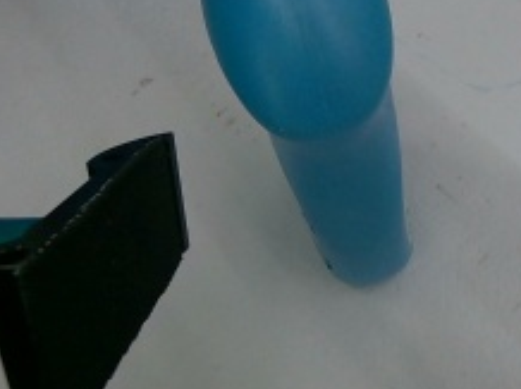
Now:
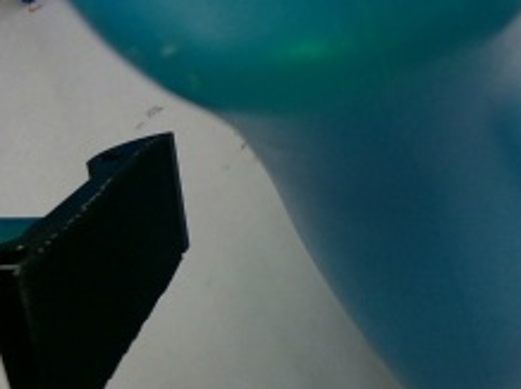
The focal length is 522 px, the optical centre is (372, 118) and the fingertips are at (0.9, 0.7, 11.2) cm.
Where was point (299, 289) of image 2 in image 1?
[266, 210]
